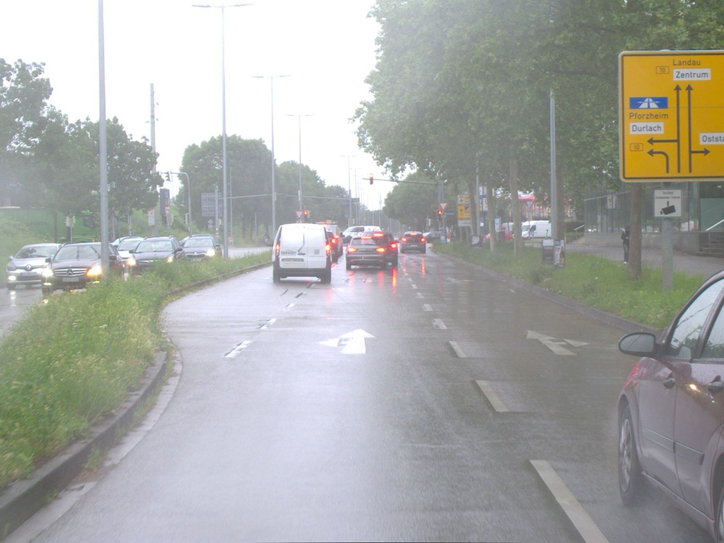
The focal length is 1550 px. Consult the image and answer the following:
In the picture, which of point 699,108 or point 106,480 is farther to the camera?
point 699,108

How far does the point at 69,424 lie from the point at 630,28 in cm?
2349

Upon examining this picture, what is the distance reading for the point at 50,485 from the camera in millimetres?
8824

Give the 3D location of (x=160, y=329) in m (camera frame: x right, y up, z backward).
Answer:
(-2.37, -0.68, -18.32)

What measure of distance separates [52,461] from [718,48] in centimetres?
2658

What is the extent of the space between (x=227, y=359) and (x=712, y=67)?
16526 millimetres

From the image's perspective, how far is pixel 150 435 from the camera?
12055 millimetres

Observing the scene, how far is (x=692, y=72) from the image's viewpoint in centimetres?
3174

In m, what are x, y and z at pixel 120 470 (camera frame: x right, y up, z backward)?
(-1.58, -1.30, -10.18)

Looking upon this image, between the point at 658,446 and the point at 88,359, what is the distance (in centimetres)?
683

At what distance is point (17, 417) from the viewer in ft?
33.0

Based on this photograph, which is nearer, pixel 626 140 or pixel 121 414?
pixel 121 414

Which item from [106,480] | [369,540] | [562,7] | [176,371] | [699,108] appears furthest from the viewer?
[562,7]

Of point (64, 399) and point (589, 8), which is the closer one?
point (64, 399)

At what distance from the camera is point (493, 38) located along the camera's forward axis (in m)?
36.7

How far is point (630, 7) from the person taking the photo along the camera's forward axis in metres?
31.6

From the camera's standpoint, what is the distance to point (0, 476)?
8.12 metres

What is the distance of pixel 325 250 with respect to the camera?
46145 mm

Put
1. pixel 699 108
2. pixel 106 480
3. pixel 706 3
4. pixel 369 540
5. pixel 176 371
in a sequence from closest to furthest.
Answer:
pixel 369 540 → pixel 106 480 → pixel 176 371 → pixel 699 108 → pixel 706 3

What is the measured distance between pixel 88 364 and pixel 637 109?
71.1ft

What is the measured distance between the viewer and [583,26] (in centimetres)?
3486

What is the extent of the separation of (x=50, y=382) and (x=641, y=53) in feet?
78.6

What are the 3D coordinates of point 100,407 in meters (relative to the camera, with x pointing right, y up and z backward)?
(-1.92, -1.00, -11.42)
